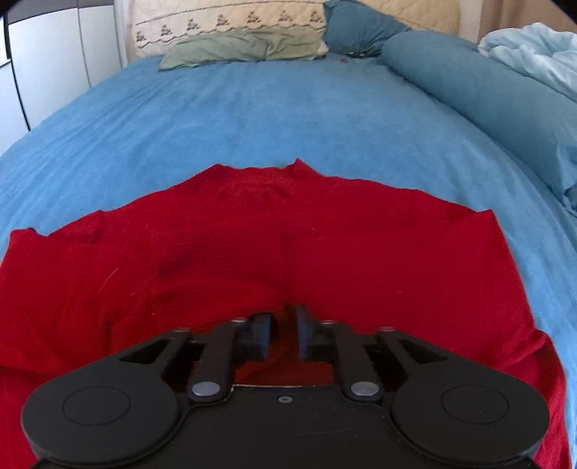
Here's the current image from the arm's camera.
From the viewpoint, the green pillow at column 245, row 47 is farther than the blue bed sheet at column 252, row 115 by approximately 0.384 metres.
Depth comparison of the red garment at column 288, row 245 and the rolled blue duvet at column 486, row 94: the farther is the rolled blue duvet.
From the lens, the spot at pixel column 295, row 33 is about 0.782 metres away.
The camera's distance to the spot at pixel column 340, row 264 comes out to 0.184 metres.
